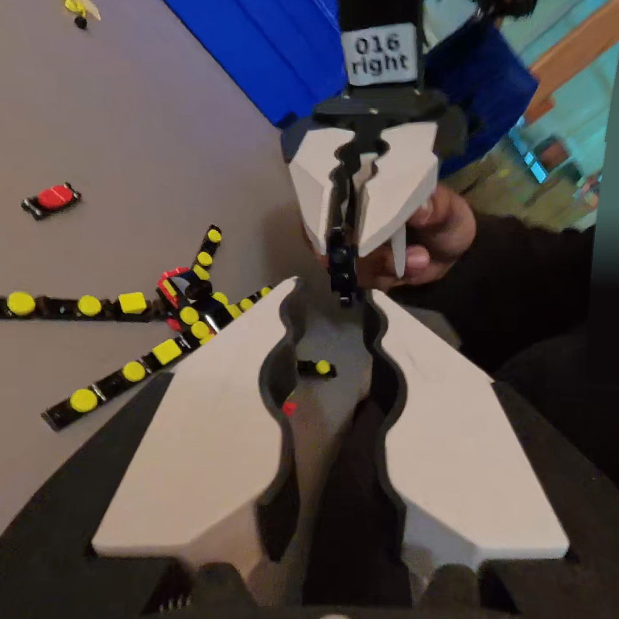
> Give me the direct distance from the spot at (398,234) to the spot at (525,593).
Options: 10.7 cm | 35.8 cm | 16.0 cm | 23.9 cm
16.0 cm
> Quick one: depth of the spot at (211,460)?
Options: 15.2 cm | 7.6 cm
7.6 cm
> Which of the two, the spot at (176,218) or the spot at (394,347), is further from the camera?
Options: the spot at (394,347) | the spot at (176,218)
the spot at (176,218)
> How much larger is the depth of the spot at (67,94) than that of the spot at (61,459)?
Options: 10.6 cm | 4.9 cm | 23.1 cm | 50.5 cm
10.6 cm
